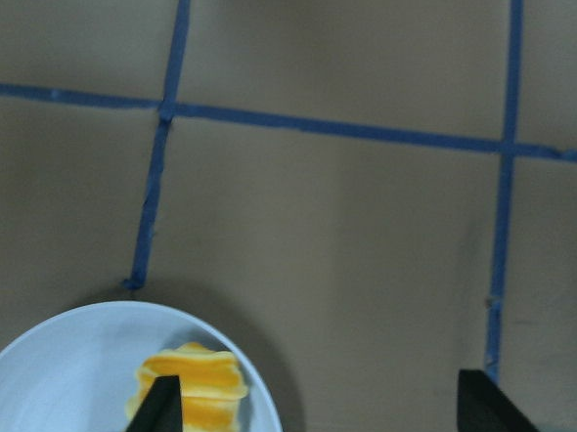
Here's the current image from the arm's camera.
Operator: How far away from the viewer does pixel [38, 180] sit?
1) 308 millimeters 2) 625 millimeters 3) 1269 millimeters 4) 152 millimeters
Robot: 1)
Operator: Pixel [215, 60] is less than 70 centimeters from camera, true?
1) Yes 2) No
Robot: 1)
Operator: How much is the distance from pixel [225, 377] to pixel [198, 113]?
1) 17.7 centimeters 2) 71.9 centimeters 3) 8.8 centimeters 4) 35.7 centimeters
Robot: 1)
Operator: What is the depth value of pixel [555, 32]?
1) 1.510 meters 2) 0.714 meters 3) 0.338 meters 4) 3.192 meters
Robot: 3)
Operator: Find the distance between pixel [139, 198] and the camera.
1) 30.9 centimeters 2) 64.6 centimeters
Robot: 1)
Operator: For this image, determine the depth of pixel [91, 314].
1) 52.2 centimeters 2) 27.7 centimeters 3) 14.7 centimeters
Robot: 2)
